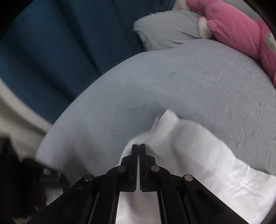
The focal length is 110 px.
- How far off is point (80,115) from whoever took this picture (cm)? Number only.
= 21.7
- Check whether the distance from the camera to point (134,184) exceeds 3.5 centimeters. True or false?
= True
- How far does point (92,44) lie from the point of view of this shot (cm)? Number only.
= 25.7
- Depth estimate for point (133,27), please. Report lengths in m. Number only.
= 0.290
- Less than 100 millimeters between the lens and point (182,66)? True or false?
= False
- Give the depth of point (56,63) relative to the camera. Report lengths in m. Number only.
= 0.233
